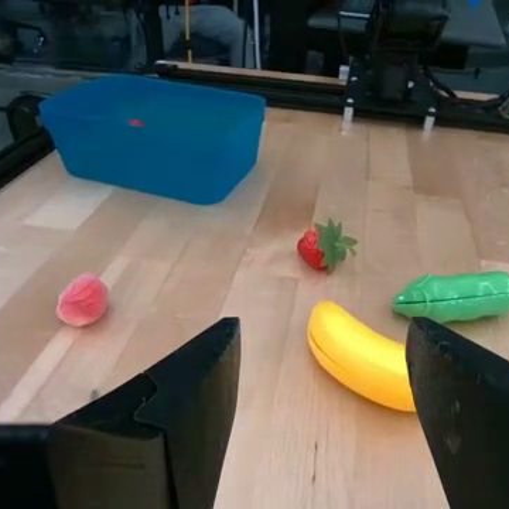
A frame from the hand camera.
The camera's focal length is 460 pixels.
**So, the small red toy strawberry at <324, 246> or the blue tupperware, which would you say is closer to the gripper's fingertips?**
small red toy strawberry

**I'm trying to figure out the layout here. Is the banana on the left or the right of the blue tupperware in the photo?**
right

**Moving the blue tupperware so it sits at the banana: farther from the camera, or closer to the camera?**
closer

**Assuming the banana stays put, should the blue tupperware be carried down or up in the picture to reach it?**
down

